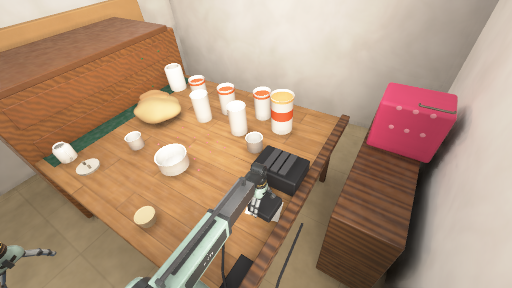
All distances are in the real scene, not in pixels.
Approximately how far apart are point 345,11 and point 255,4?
976 millimetres

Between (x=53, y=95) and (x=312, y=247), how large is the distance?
210.9 centimetres

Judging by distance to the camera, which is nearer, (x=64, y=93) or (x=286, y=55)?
(x=64, y=93)

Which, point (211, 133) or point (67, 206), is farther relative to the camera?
point (67, 206)

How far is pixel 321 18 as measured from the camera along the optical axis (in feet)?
7.54

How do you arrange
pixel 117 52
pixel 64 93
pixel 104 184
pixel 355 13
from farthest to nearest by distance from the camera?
pixel 355 13, pixel 117 52, pixel 64 93, pixel 104 184

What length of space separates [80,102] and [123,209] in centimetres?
96.9

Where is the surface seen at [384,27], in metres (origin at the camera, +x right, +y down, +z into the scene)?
(1.127, -1.022, 2.065)

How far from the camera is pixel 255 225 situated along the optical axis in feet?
3.87

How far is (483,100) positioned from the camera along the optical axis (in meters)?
1.08

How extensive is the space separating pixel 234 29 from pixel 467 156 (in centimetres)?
267.1

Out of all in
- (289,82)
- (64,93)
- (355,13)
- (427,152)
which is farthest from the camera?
(289,82)

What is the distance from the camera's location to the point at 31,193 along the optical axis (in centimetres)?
235.3

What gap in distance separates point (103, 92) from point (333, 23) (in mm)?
2124

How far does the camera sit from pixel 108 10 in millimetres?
2381

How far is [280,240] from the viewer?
105.7cm

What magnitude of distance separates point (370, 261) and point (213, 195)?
915 mm

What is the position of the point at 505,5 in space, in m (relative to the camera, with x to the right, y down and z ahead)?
(1.366, -0.759, 1.289)

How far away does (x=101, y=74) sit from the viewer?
1.78m

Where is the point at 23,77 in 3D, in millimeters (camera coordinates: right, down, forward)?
(-1441, -412, 1460)

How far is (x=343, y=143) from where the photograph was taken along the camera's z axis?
8.513ft

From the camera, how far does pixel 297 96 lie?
3014 mm

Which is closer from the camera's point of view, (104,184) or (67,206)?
(104,184)
